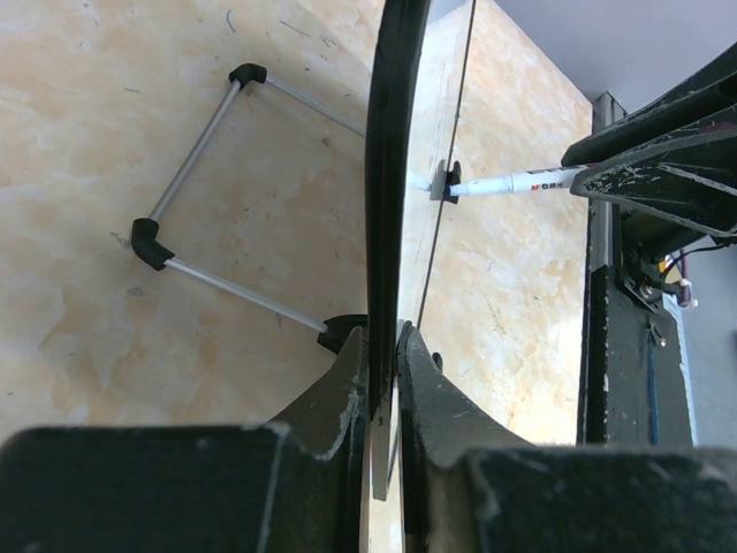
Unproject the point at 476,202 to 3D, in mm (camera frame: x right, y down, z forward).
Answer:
(90, -62, 411)

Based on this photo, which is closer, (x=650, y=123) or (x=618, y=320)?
(x=650, y=123)

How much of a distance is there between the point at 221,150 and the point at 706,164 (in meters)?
0.24

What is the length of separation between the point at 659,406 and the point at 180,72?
17.86 inches

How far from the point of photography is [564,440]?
34.6 centimetres

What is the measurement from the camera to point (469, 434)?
0.08 meters

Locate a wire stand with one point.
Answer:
(149, 243)

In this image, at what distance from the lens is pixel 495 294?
37.2 centimetres

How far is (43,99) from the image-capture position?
236 mm

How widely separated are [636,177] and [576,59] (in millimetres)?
605

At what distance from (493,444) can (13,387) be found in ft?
0.61

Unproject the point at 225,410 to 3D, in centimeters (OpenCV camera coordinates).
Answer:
(-6.3, 5.9, 22.2)

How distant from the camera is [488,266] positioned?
383mm

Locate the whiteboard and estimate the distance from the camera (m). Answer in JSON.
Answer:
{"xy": [395, 173], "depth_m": 0.088}

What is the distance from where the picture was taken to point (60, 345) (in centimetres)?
19.7

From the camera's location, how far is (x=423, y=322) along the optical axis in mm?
316

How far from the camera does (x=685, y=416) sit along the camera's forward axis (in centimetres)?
44.5

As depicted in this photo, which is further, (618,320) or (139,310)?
(618,320)
